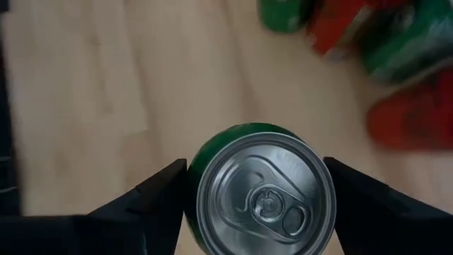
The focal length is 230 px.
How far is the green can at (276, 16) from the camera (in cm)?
26.4
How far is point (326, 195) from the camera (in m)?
0.09
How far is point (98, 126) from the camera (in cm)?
31.4
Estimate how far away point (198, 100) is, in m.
0.29
